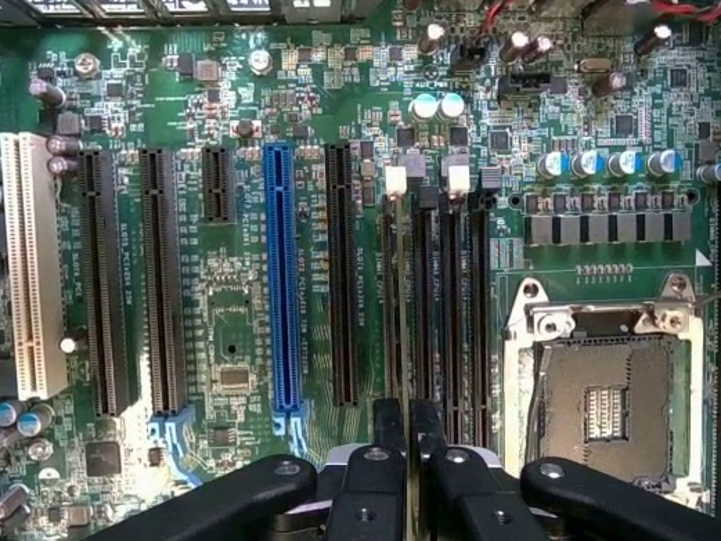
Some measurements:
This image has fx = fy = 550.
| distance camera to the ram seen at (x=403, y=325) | 19.1 cm. |
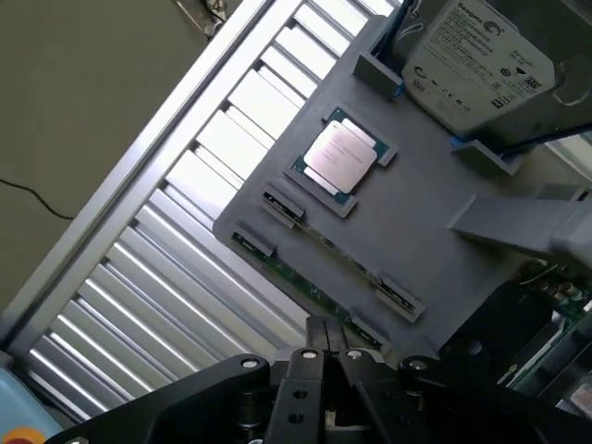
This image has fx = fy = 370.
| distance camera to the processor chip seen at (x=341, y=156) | 25.9 cm. |
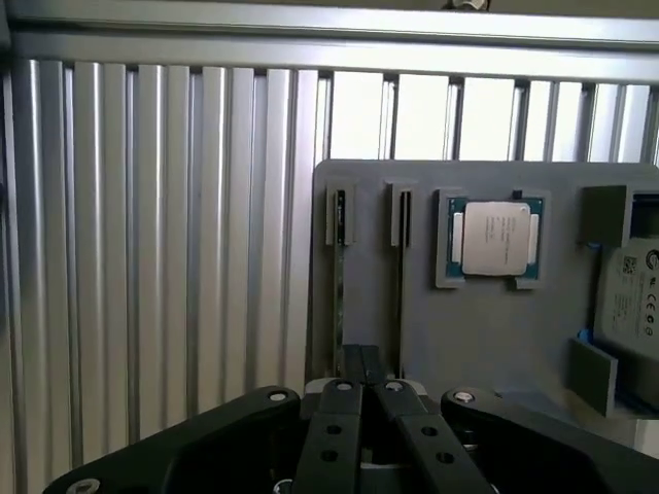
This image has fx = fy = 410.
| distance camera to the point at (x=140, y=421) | 27.4 cm. |
